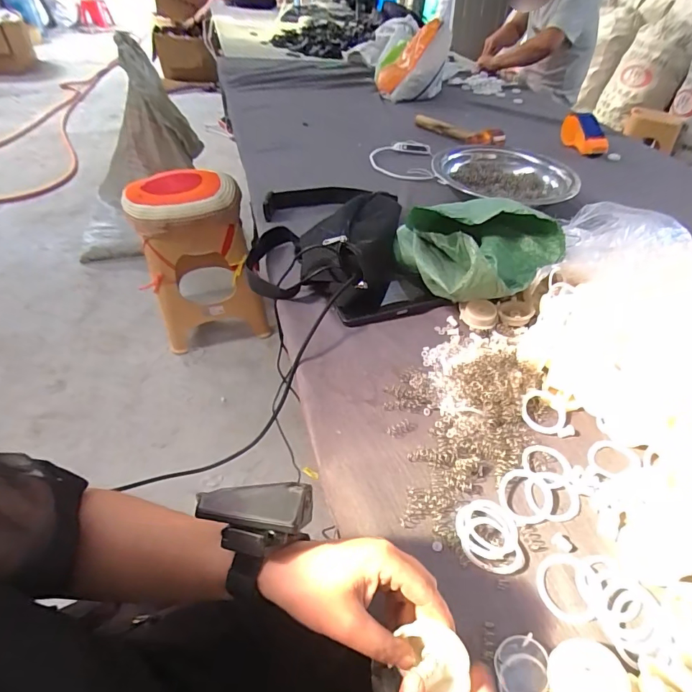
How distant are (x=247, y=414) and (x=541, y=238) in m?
1.051

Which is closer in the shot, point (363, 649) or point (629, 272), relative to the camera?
point (363, 649)

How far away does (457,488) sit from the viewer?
401 millimetres

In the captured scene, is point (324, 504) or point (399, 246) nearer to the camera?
point (324, 504)

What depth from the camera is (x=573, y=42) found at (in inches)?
75.24

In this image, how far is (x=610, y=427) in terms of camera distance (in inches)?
17.77

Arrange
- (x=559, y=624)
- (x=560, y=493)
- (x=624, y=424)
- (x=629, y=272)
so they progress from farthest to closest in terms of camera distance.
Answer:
(x=629, y=272), (x=624, y=424), (x=560, y=493), (x=559, y=624)

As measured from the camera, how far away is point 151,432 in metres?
1.406

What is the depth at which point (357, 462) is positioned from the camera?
436 millimetres

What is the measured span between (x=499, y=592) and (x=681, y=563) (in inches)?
6.68

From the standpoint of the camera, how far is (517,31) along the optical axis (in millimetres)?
2159

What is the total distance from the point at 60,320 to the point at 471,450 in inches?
70.59

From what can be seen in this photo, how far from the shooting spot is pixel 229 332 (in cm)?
163.2

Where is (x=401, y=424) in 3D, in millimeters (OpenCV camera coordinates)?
(65, 91, 474)

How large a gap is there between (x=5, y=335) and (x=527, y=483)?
6.569ft

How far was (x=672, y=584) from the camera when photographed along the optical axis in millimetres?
318

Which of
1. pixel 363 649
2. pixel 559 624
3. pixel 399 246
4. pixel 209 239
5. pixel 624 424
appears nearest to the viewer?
pixel 363 649

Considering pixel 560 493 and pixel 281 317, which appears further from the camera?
pixel 281 317

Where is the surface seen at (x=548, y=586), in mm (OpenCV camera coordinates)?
(175, 208, 332)

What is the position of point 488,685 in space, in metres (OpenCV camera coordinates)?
(0.090, 0.214, 0.241)

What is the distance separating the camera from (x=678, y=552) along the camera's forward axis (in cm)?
33.5

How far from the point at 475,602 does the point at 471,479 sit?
117 millimetres

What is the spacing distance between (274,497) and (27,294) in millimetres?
2077
